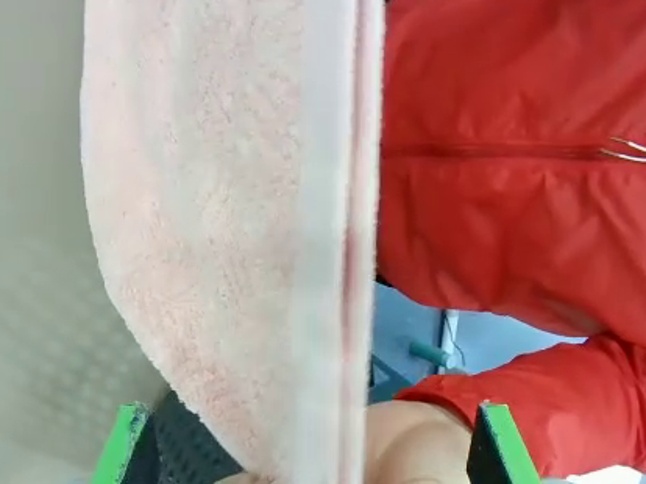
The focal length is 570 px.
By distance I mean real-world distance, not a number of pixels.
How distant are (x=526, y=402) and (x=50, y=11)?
51.5 centimetres

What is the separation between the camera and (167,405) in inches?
21.66

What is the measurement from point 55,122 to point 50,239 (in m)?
0.11

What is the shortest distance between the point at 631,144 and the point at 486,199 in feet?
0.49

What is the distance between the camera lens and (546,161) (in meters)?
0.47

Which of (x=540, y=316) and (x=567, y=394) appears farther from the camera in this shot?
(x=540, y=316)

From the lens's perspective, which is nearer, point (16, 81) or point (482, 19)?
point (16, 81)

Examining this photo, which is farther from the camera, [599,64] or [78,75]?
[78,75]

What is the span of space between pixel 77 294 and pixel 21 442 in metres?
0.16

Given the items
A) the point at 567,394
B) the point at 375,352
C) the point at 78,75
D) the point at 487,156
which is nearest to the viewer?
the point at 567,394

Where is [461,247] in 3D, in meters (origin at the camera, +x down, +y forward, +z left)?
(0.005, 0.562, -0.140)

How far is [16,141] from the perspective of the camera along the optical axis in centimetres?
44.5

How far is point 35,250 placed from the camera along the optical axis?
1.537 ft

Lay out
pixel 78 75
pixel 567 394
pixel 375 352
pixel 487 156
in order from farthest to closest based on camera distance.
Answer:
pixel 375 352, pixel 487 156, pixel 78 75, pixel 567 394

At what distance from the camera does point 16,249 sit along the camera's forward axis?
1.504 ft

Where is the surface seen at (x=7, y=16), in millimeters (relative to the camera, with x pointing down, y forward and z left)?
(-205, 419, 276)

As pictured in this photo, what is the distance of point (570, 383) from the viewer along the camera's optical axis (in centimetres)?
41.7

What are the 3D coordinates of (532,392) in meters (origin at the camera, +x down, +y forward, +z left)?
(0.111, 0.395, -0.159)

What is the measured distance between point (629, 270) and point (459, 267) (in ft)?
0.62

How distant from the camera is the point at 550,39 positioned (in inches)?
18.29

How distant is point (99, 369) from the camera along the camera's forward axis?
1.699 ft

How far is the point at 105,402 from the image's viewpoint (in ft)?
1.73

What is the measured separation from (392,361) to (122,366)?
63.24 inches
